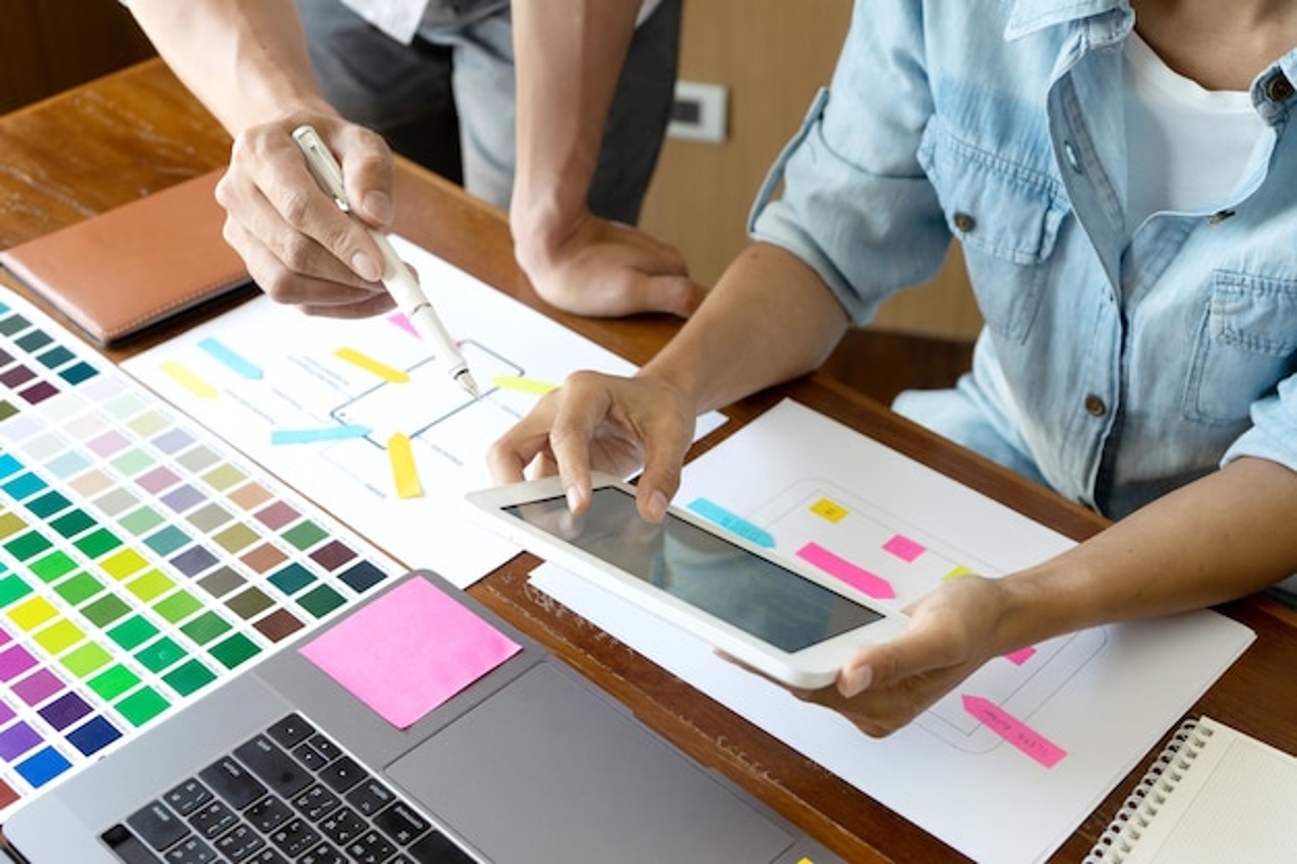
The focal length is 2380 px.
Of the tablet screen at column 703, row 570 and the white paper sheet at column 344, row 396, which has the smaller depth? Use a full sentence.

Between the tablet screen at column 703, row 570 and the white paper sheet at column 344, row 396, the lens is nearest to the tablet screen.

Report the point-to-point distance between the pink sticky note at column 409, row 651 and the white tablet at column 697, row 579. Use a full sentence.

Going straight from the pink sticky note at column 409, row 651 to the white tablet at column 697, row 579 covers 0.152 metres.

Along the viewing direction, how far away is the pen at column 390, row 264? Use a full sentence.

The pen at column 390, row 264 appears at a camera distance of 1.172 metres.

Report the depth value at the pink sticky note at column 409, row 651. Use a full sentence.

From the viewpoint of this photo, the pink sticky note at column 409, row 651 is 1.108 metres away.

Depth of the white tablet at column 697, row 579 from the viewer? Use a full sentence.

The white tablet at column 697, row 579 lies at roughly 1.043 metres from the camera.

